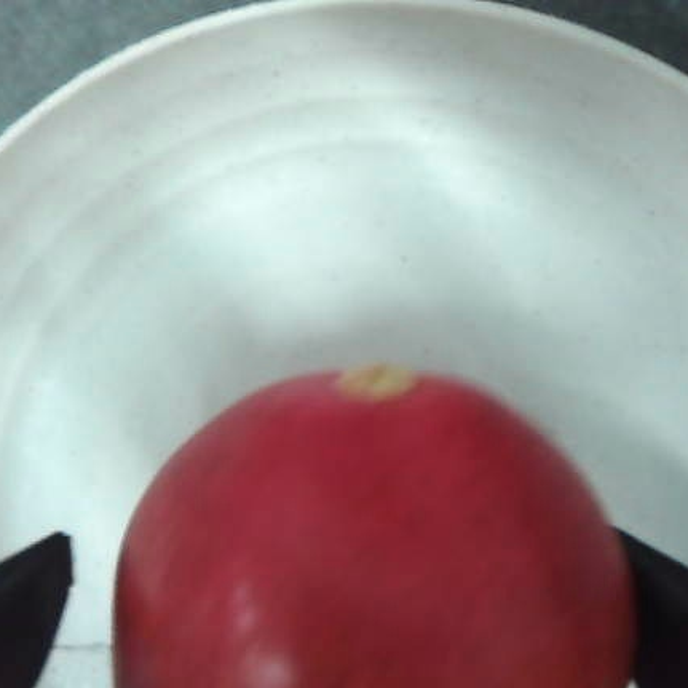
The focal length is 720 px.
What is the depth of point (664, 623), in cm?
9.6
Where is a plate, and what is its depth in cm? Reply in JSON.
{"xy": [479, 192], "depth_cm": 13.2}
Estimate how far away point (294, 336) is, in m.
0.145
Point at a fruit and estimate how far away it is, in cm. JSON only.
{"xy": [371, 575], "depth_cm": 7.9}
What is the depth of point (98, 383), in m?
0.144
